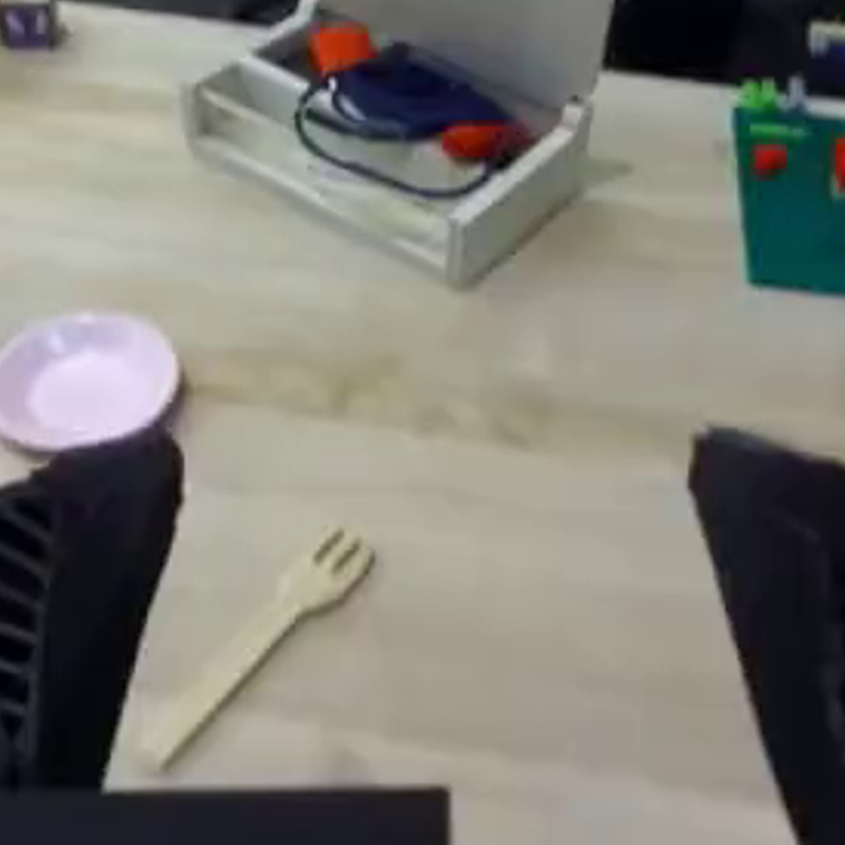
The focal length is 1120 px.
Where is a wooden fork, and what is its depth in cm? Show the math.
Position in the image: (318, 579)
Endpoints: (146, 753), (361, 538)
Size in pixels = sqrt((361 - 146)^2 + (753 - 538)^2) = 304 px
Actual size ≈ 10.8 cm
Distance = focal length * actual size / size in pixels = 1120 * 10.8 / 304 = 39.8 cm
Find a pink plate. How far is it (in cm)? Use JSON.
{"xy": [81, 388], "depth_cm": 47.2}
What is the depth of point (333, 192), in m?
0.570
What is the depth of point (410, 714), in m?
0.383
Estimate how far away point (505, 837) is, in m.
0.355
